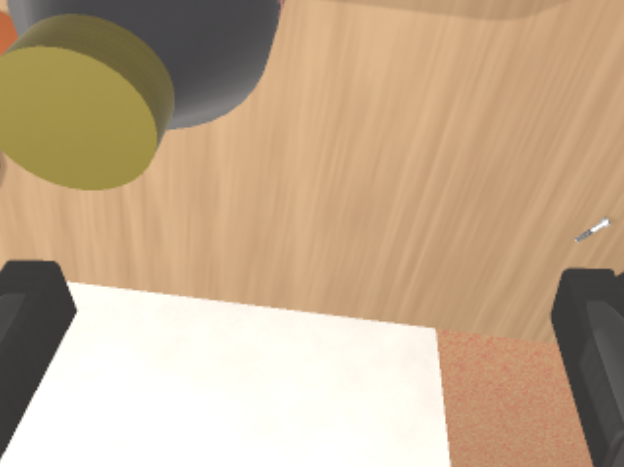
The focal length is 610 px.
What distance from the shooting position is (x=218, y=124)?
0.928 ft

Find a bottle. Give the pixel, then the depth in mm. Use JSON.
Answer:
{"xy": [144, 0], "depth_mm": 118}

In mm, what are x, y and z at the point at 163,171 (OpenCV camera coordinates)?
(-71, -30, 304)

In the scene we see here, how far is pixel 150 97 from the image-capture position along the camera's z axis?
0.361 feet

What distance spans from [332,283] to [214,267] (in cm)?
6.5

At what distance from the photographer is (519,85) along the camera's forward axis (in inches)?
10.10

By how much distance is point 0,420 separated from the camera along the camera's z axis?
0.322 ft

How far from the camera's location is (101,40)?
10.7cm

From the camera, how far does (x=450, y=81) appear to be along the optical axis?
0.847 ft

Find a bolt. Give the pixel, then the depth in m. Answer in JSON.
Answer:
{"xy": [595, 228], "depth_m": 0.305}

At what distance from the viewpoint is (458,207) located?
0.306 m

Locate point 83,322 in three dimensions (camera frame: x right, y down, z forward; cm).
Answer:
(-24.1, 9.3, 69.9)

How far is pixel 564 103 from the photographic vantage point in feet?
0.855

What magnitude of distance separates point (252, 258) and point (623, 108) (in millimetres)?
202
